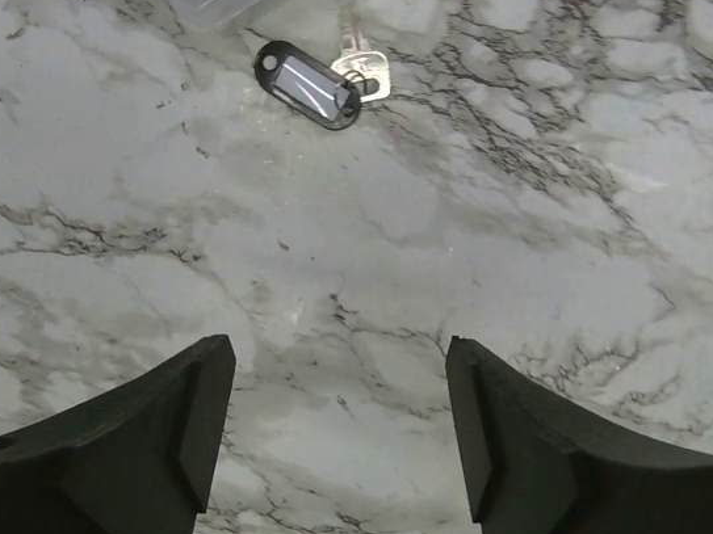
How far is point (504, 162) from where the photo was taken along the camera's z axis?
0.23 metres

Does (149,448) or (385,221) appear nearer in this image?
(149,448)

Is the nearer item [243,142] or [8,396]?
[243,142]

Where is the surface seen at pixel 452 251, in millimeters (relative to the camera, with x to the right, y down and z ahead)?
(44, -7, 234)

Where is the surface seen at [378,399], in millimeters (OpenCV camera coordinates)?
(11, 65, 251)

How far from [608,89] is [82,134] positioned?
22.9 centimetres

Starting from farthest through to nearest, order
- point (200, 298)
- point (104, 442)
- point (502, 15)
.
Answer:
point (200, 298), point (502, 15), point (104, 442)

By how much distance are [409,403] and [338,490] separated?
0.06 m

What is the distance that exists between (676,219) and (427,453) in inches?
6.31

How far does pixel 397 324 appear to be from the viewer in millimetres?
243

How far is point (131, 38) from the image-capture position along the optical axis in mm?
220

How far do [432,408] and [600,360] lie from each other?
0.08 meters

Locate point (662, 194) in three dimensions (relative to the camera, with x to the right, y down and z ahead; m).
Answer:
(0.135, -0.032, 0.225)

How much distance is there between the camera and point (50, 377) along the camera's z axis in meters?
0.26

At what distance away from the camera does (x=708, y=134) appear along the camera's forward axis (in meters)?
0.22

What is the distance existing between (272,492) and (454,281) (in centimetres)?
14.5

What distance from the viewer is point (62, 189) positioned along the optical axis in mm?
235

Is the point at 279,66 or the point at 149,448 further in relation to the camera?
the point at 279,66

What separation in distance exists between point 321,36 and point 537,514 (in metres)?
0.20

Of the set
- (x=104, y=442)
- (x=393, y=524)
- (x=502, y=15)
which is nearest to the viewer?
(x=104, y=442)

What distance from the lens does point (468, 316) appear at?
0.789 ft

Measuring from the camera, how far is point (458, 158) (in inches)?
8.88

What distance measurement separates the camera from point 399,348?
245 millimetres
